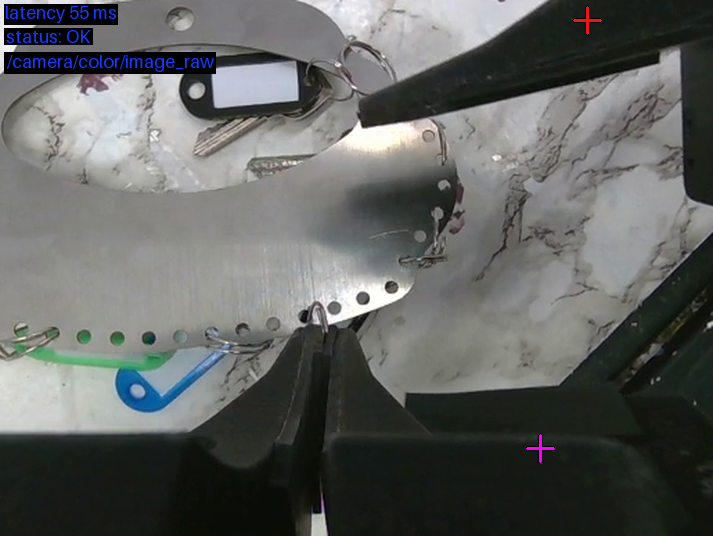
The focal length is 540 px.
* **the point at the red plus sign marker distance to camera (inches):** 3
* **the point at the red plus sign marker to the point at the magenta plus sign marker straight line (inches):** 3
